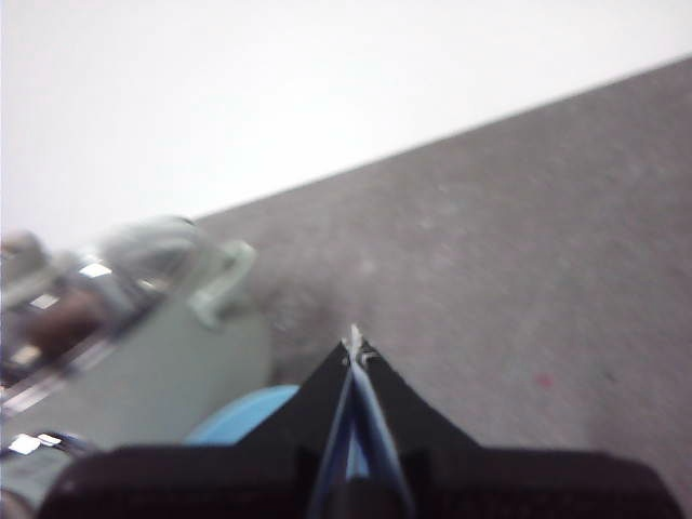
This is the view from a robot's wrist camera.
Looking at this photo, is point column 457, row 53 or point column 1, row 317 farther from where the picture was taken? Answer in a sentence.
Point column 457, row 53, it's more distant.
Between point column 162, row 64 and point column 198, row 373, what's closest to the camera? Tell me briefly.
Going with point column 198, row 373.
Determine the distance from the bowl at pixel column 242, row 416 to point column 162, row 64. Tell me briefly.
roughly 64.9 centimetres
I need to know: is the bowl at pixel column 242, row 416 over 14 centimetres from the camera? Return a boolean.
True
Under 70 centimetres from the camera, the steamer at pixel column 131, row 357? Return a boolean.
True
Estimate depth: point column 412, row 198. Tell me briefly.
62.8 centimetres or so.
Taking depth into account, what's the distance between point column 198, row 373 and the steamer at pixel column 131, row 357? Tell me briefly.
Straight line: 4.5 centimetres.
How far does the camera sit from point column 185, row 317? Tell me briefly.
31.4 centimetres from the camera.
